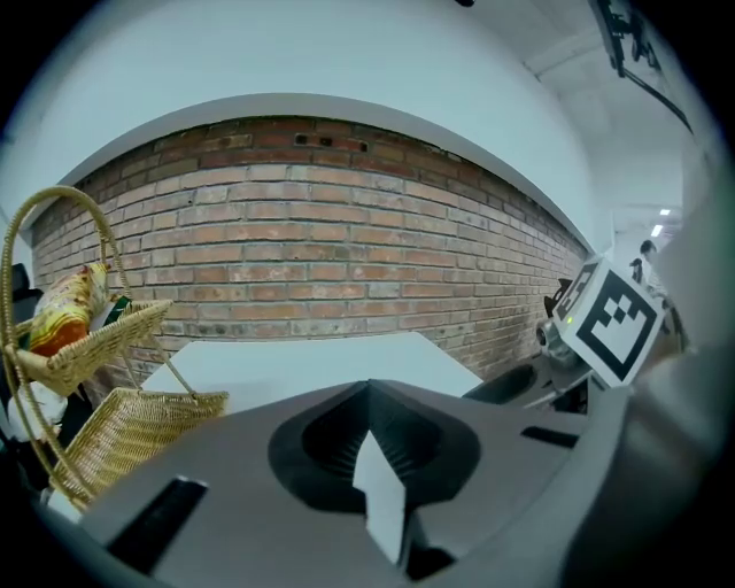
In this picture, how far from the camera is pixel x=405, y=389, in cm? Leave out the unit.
9.1

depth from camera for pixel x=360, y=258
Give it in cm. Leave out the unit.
53.3

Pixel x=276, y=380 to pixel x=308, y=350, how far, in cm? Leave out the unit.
14.6

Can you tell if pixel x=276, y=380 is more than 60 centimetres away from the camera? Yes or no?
No

